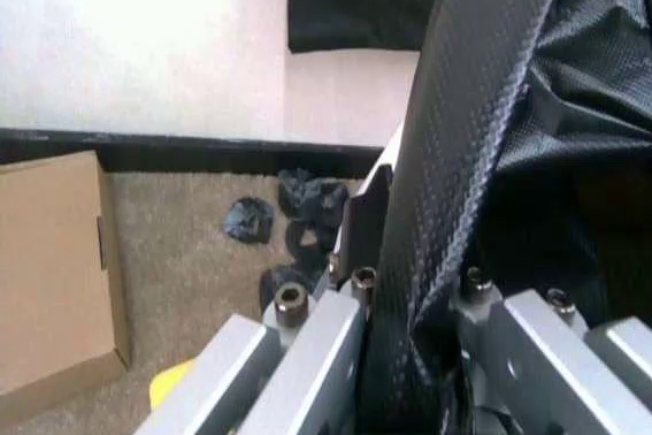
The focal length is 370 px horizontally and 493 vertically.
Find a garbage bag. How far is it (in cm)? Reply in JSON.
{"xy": [248, 220], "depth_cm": 50.2}
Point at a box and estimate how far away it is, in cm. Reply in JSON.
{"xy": [62, 304], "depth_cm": 34.5}
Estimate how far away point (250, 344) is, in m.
0.076
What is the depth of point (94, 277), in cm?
36.6
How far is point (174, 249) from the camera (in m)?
0.460
